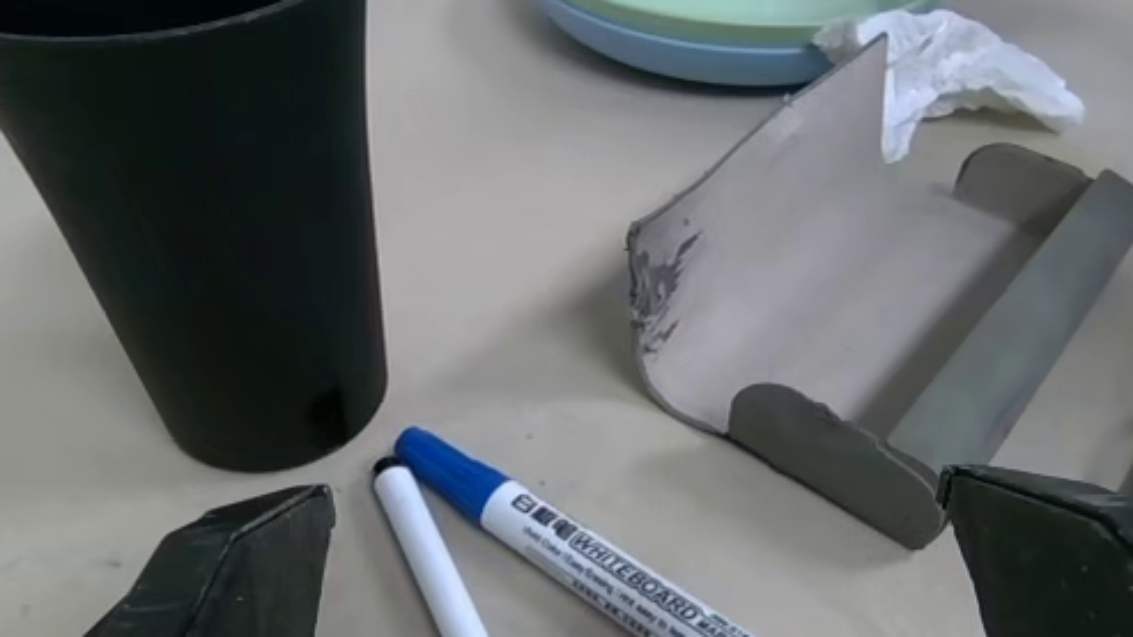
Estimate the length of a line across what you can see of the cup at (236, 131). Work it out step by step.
True size: about 6.4 cm
Edge pixels: (65, 238), (364, 53)
Size in pixels = sqrt((364 - 65)^2 + (238 - 53)^2) = 352 px
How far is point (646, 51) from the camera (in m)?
0.332
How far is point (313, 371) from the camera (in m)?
0.195
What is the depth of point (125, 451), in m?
0.213
